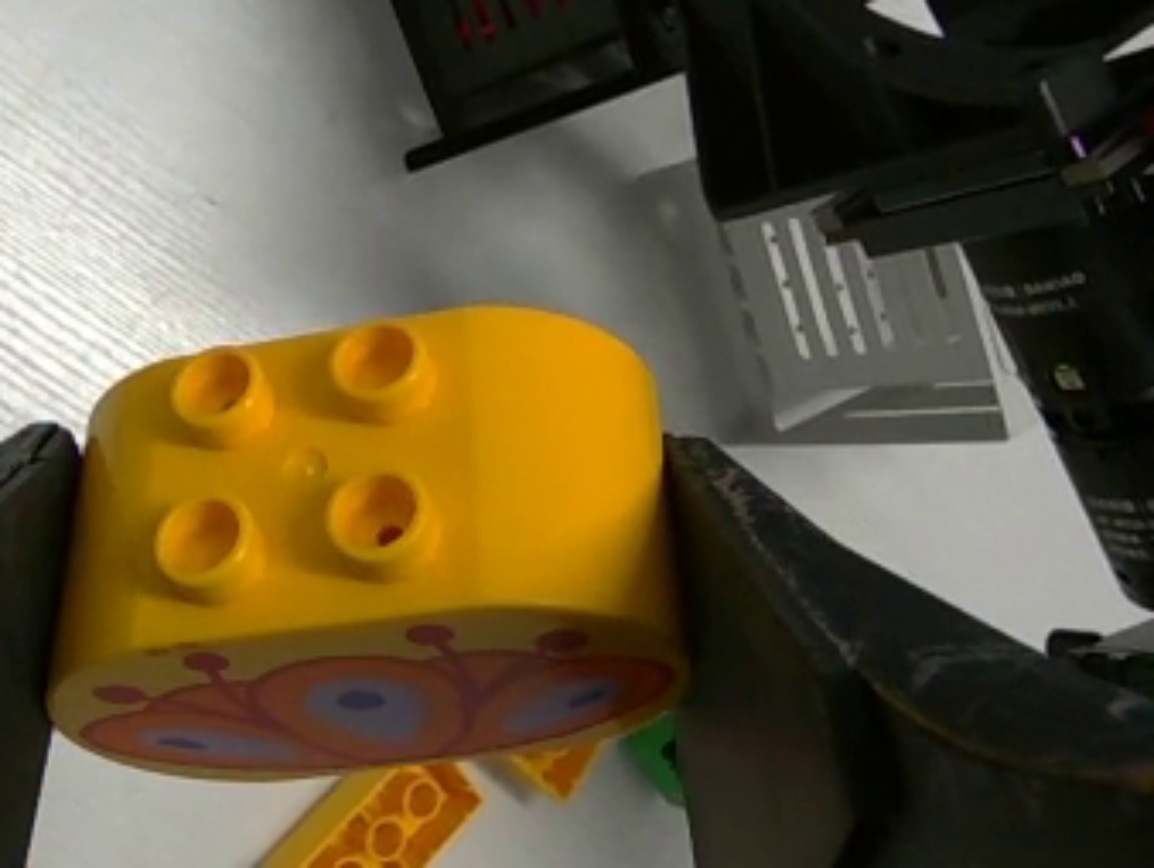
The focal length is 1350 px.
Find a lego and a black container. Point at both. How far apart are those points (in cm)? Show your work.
Lego: at (370, 541), depth ~ 11.7 cm
Black container: at (530, 18), depth ~ 38.7 cm
Offset across the image ~ 11.1 cm
Depth offset = 38.7 - 11.7 = 27.0 cm
Distance = sqrt(offset across the image**2 + depth offset**2) = sqrt(11.1**2 + 27.0**2) = 29.2 cm
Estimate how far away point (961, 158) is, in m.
0.261
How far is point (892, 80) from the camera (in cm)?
27.0
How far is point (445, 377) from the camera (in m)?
0.126
